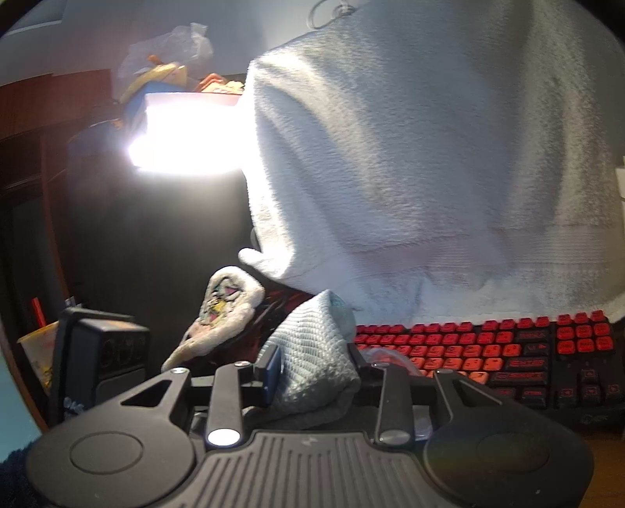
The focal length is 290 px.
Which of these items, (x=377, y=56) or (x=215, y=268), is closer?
(x=377, y=56)

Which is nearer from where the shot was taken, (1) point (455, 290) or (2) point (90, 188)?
(1) point (455, 290)

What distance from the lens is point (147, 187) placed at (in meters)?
0.403

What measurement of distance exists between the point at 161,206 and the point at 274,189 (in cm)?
20.9

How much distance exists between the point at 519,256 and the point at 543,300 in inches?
2.15

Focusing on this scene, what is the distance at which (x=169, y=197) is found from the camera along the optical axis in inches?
16.87

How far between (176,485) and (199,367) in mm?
304

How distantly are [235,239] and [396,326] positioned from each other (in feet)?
1.042

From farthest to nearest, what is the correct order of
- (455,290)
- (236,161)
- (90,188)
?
(236,161) > (90,188) > (455,290)

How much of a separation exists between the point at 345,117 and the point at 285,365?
0.923 feet

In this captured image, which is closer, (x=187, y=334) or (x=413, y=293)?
(x=413, y=293)

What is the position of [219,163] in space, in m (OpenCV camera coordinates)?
(-0.166, -0.219, 0.480)

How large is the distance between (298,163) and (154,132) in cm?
28.5

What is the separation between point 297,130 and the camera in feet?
1.073

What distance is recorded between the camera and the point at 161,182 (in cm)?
41.7

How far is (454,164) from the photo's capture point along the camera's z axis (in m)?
0.250

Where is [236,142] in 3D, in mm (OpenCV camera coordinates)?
(-133, -255, 469)

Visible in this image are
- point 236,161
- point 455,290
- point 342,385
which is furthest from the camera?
point 236,161

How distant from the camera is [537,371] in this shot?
0.157m

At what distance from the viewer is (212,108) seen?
1.533 feet

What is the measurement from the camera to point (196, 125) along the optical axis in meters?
0.451

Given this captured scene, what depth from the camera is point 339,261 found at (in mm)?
377

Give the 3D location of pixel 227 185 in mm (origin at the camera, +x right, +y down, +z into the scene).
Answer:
(-150, -180, 492)
